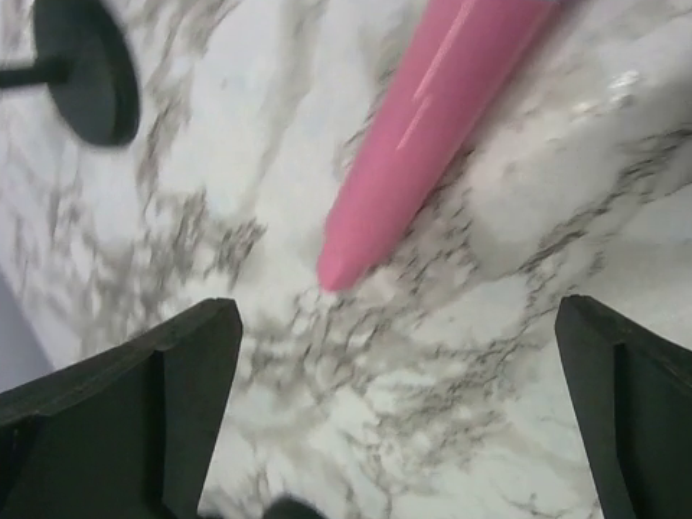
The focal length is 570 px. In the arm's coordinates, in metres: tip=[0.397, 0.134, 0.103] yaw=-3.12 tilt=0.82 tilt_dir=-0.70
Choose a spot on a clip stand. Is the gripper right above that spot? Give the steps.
Clip stand: pixel (85, 67)
Going straight down, the gripper lands at: (547, 221)
Error right in the image ~ -0.306 m
Error up in the image ~ 0.047 m
Image right, in the arm's axes = (cos(yaw), sin(yaw)) = (cos(-3.12), sin(-3.12)) = (-1.000, -0.022)
Image up, in the arm's axes = (-sin(yaw), cos(yaw)) = (0.022, -1.000)
Move = error right * image right + error up * image up = -0.306 * (-1.000, -0.022) + 0.047 * (0.022, -1.000) = (0.307, -0.040) m
New position = tip + move = (0.397, 0.134) + (0.307, -0.040) = (0.704, 0.094) m
Length of the move = sqrt(0.307**2 + (-0.040)**2) = 0.310 m
Lined up (within 0.02 m)? 0.310 >= 0.02, so no
